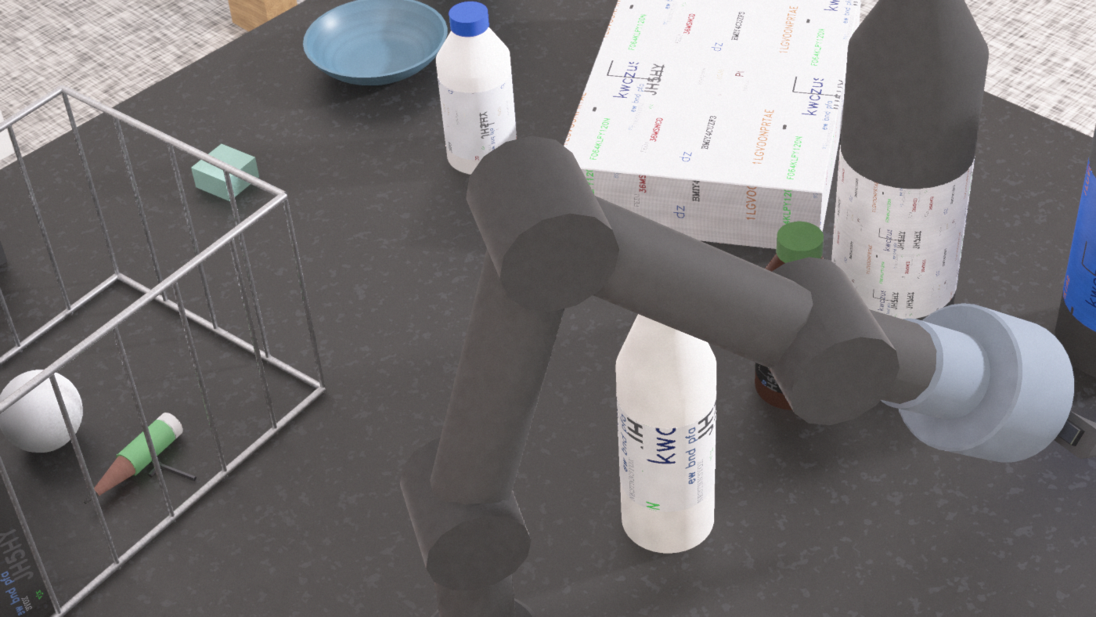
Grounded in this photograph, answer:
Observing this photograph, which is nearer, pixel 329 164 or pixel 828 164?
pixel 828 164

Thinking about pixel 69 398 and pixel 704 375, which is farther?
pixel 69 398

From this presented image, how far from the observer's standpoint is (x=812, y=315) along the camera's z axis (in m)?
0.836

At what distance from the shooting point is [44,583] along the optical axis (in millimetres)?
1084

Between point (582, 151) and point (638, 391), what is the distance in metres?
0.352

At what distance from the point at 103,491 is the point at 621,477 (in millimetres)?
350

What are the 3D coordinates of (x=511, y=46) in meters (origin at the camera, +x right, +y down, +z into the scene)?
(-0.032, -0.234, 1.533)

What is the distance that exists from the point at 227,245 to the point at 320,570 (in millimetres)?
346

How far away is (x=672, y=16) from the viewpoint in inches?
56.94

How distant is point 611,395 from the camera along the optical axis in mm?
1203

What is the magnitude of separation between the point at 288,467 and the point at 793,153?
1.463ft

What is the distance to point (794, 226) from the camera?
1119mm

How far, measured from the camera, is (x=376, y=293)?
129.7 cm

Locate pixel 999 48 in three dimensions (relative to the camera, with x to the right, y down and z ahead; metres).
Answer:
(0.771, -0.443, 2.937)

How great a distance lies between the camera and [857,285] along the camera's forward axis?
1181mm

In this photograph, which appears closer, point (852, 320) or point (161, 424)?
point (852, 320)

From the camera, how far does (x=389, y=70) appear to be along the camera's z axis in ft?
4.952

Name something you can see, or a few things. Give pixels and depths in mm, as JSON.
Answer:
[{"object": "ball", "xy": [40, 414], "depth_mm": 1155}, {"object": "bowl", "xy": [375, 41], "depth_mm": 1545}]
